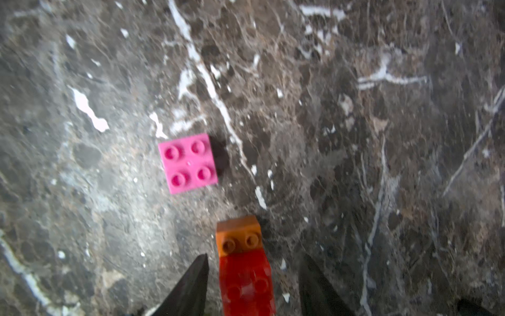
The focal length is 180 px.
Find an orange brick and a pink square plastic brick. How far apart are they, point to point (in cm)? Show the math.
Orange brick: at (237, 232), depth ≈ 12.2 cm
Pink square plastic brick: at (186, 154), depth ≈ 11.5 cm
Difference across the image ≈ 5.9 cm
Depth difference = 12.2 − 11.5 = 0.7 cm
Straight-line distance = √(difference across the image² + depth difference²) = √(5.9² + 0.7²) = 5.9 cm
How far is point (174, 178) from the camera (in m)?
0.11
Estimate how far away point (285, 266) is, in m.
0.15
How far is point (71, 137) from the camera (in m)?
0.12
